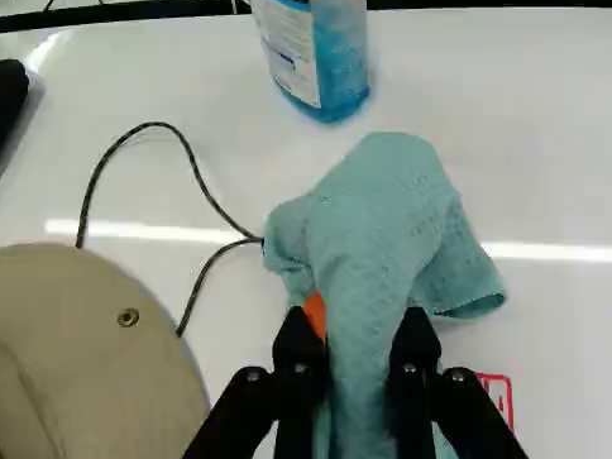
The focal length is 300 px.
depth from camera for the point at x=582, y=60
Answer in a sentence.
From the lens, the point at x=582, y=60 is about 25.6 cm away.
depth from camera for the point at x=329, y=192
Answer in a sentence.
From the lens, the point at x=329, y=192 is about 13.3 cm away.
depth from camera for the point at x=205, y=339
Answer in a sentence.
From the lens, the point at x=205, y=339 is about 21.6 cm away.
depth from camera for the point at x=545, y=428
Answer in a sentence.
From the lens, the point at x=545, y=428 is about 15.1 cm away.
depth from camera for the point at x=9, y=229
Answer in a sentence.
From the lens, the point at x=9, y=229 is about 29.0 cm away.
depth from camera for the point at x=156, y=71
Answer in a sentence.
From the lens, the point at x=156, y=71 is about 34.4 cm away.
